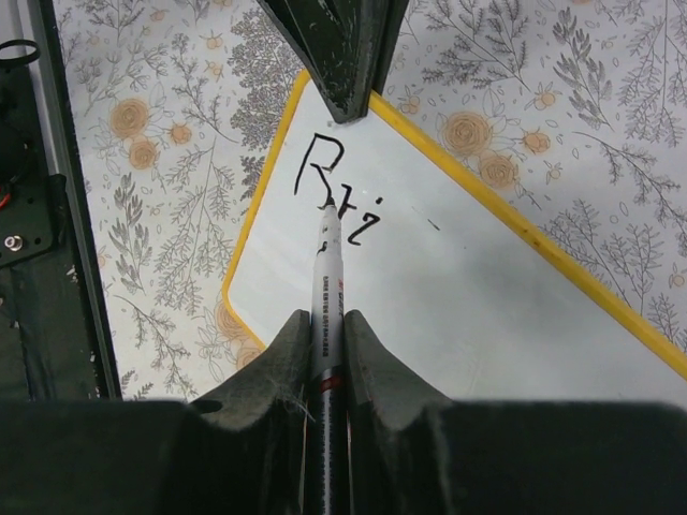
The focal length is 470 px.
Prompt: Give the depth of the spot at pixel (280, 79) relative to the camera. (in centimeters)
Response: Around 41.3 centimeters.

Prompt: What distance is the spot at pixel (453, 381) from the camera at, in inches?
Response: 9.8 inches or so.

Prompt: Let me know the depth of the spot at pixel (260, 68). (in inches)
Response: About 16.4 inches from the camera.

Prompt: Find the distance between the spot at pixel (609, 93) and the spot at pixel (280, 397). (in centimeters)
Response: The distance is about 40.3 centimeters.

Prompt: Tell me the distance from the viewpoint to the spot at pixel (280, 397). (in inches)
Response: 3.1 inches.

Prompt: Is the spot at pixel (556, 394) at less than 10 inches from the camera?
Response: Yes

